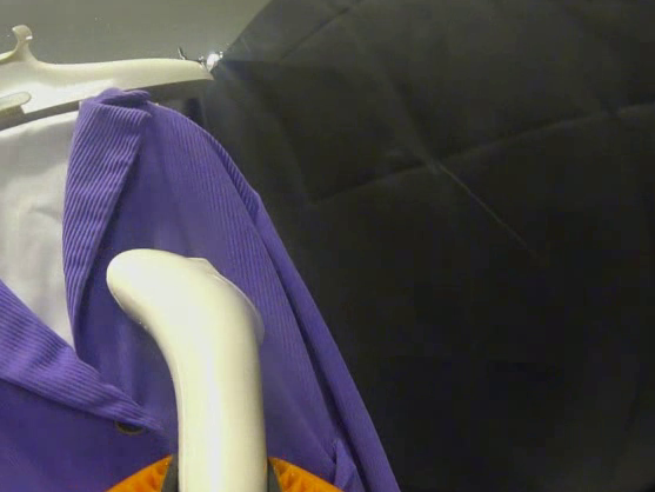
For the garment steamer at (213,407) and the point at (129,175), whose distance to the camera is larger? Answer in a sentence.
Looking at the garment steamer at (213,407) and the point at (129,175), the one further back is the point at (129,175).
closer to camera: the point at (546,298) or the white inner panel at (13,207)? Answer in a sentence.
Checking the point at (546,298) against the white inner panel at (13,207), the one with less depth is the white inner panel at (13,207).
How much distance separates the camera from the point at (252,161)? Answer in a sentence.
The depth of the point at (252,161) is 42.7 inches.
